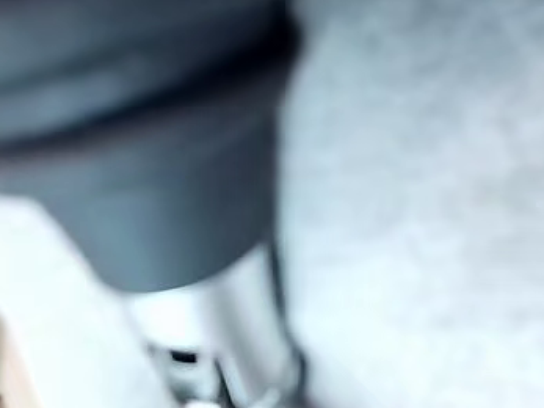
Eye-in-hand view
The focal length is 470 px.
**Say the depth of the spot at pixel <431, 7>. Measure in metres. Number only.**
0.079

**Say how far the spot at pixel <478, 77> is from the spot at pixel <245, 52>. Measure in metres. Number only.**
0.040

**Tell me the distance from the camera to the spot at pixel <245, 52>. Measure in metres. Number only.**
0.069

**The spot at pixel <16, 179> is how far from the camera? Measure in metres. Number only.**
0.066

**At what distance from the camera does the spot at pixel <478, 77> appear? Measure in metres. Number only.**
0.080

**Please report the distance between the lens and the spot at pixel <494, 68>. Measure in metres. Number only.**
0.079

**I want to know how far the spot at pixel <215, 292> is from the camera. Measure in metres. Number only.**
0.083

